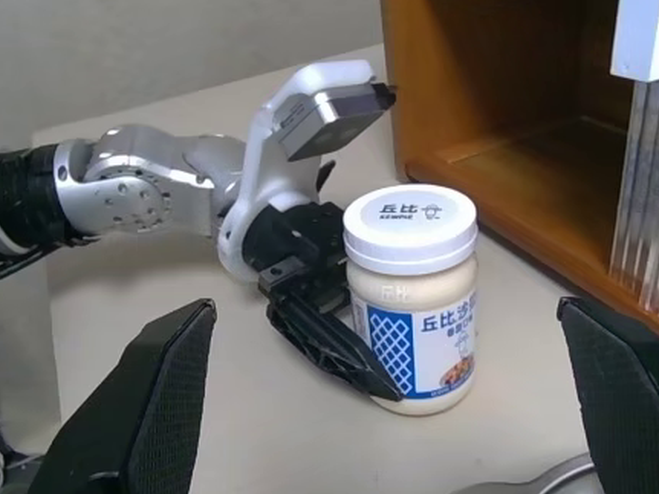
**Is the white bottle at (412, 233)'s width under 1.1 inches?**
no

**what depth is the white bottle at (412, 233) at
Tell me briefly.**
Roughly 9.3 inches.

